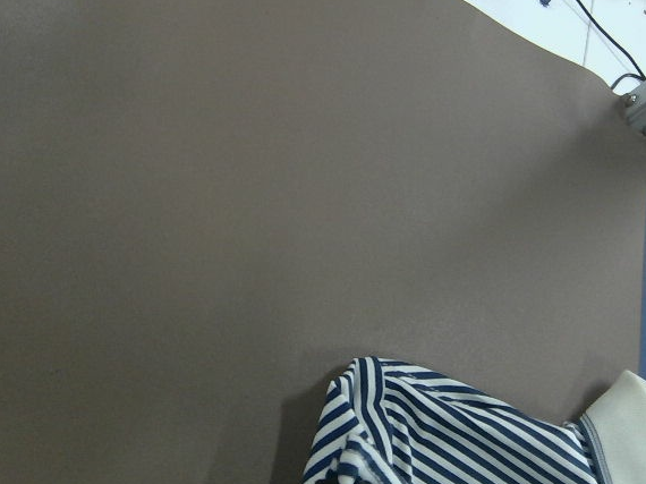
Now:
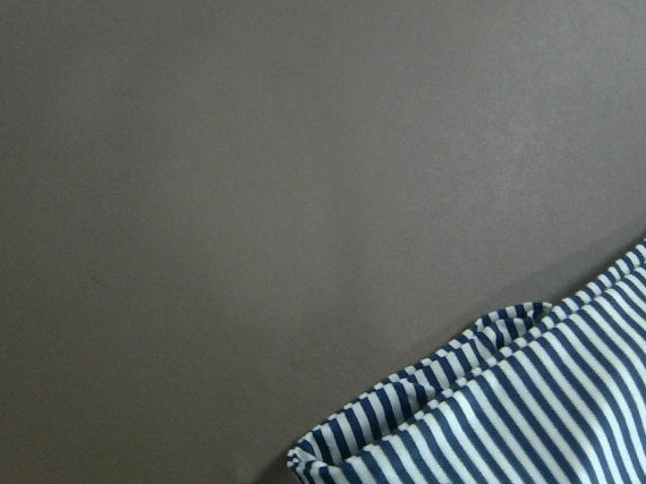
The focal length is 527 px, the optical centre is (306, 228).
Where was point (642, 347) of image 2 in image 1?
out of view
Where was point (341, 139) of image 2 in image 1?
out of view
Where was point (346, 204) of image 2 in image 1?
out of view
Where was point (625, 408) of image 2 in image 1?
out of view
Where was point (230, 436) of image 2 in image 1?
out of view
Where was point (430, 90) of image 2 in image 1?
out of view
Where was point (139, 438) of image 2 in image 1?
out of view
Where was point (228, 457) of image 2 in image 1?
out of view
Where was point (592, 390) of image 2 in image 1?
out of view
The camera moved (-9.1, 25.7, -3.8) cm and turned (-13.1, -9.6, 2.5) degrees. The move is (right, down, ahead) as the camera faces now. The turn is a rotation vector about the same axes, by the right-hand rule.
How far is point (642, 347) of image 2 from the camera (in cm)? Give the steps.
Same point in image 1: out of view, so can't triangulate
Depth by eye ≈ 18.2 cm
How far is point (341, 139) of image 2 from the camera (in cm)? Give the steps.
Same point in image 1: out of view, so can't triangulate
Depth by eye ≈ 19.7 cm
